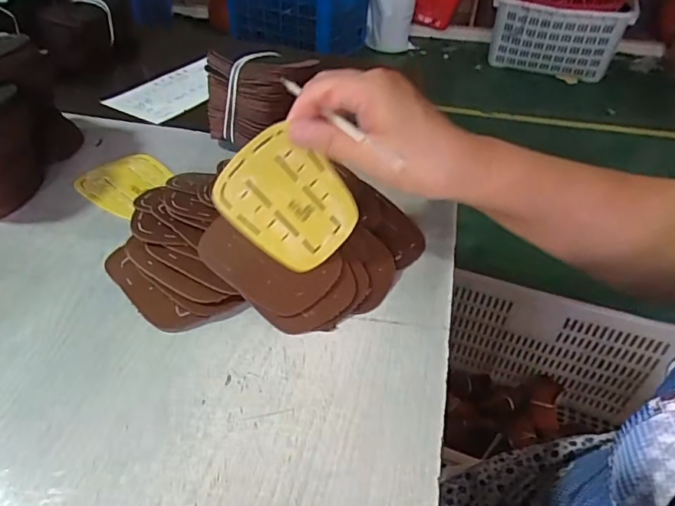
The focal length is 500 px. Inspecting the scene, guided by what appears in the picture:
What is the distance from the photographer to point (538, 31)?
7.841ft

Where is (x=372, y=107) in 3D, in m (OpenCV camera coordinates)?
(0.021, -0.088, 0.308)

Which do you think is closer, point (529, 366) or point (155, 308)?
point (155, 308)

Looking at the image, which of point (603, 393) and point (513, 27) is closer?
point (603, 393)

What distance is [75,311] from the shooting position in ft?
1.08

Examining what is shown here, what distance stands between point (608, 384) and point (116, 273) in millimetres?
1098

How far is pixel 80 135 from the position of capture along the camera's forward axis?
48.6 cm

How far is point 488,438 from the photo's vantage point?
104.8 cm

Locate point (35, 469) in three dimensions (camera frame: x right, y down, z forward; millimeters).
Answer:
(-154, 110, 247)

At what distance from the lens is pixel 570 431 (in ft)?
3.67

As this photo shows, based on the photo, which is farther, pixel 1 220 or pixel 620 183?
pixel 1 220

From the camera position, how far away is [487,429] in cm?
106.4

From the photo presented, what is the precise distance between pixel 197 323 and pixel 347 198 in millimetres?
133

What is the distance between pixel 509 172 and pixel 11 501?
331 millimetres

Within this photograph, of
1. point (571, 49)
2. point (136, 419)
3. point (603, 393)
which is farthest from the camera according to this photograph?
point (571, 49)

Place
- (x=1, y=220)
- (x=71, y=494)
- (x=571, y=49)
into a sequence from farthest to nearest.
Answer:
1. (x=571, y=49)
2. (x=1, y=220)
3. (x=71, y=494)

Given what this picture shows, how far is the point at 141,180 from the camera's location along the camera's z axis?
444mm

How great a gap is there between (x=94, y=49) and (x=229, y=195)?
18.19 inches

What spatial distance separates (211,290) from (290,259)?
5.7 centimetres

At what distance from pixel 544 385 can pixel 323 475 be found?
3.358ft

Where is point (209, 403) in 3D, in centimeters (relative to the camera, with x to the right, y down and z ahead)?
(-7.3, 8.6, 28.4)

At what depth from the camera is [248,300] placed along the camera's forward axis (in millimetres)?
332

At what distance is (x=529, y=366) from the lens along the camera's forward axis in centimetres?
116.1
